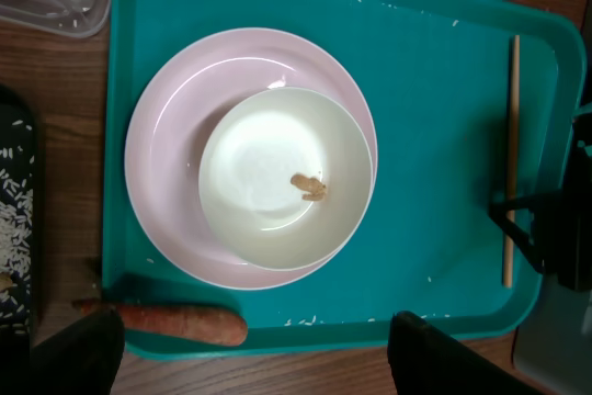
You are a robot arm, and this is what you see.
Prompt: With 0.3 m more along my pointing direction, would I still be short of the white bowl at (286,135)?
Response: no

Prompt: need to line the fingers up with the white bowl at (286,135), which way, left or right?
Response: right

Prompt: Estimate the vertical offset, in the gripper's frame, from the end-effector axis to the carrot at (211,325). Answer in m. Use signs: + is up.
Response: -0.124

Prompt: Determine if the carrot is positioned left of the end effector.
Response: yes

